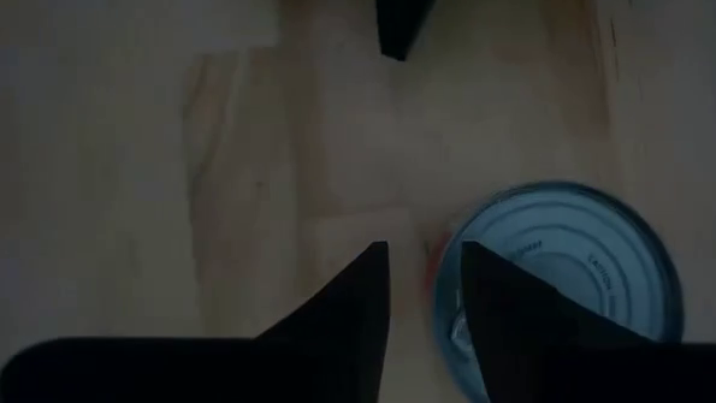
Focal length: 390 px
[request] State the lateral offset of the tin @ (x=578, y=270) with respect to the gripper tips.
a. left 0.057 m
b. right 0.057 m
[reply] b. right 0.057 m
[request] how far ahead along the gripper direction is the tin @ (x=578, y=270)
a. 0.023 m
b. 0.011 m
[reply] a. 0.023 m
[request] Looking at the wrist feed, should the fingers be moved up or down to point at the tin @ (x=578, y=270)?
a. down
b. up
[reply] a. down
